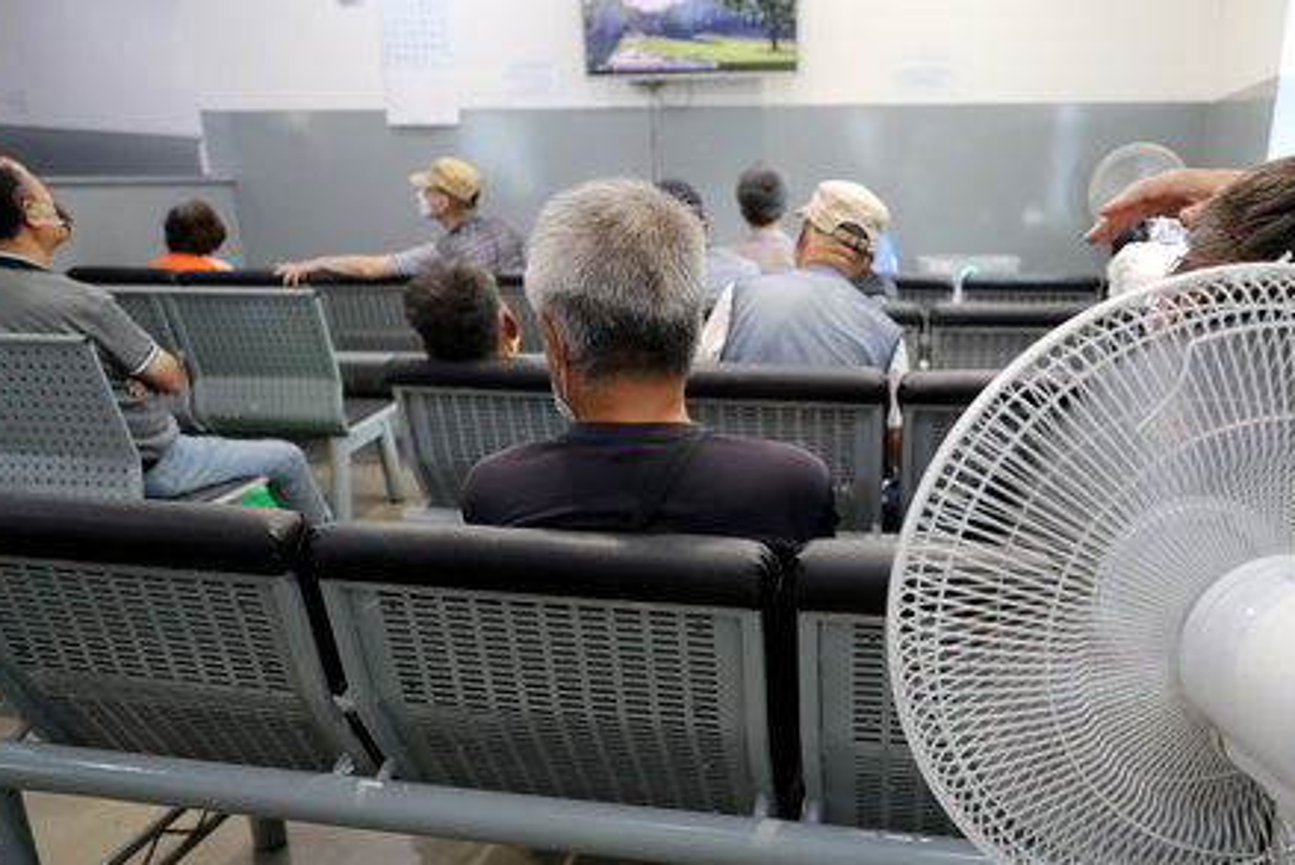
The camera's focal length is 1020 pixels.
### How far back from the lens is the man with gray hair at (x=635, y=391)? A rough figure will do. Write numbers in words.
one hundred thirty-one centimetres

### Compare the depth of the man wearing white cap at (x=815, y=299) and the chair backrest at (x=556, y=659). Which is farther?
the man wearing white cap

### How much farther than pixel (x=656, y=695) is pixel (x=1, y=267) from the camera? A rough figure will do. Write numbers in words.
ninety-nine centimetres

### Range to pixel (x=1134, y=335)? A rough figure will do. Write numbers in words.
seventy-three centimetres

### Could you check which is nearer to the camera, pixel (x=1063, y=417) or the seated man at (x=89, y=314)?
pixel (x=1063, y=417)

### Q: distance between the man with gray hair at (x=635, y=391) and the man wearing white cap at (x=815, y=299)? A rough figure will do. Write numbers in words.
ninety-two centimetres

